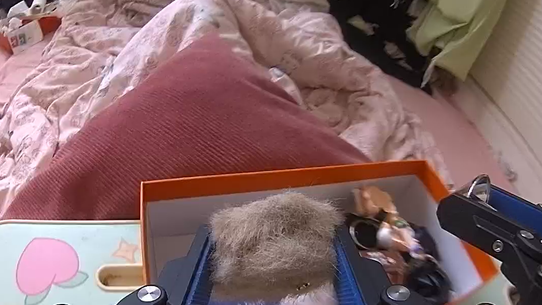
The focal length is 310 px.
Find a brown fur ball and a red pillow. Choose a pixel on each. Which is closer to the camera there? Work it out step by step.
Brown fur ball: at (273, 250), depth ≈ 10.5 cm
Red pillow: at (209, 112), depth ≈ 28.4 cm
Depths: 10.5 < 28.4
Closer: brown fur ball
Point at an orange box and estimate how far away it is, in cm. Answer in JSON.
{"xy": [177, 207], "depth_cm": 21.1}
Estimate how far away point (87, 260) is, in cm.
19.6
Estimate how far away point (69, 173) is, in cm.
24.5
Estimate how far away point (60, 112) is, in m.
0.527
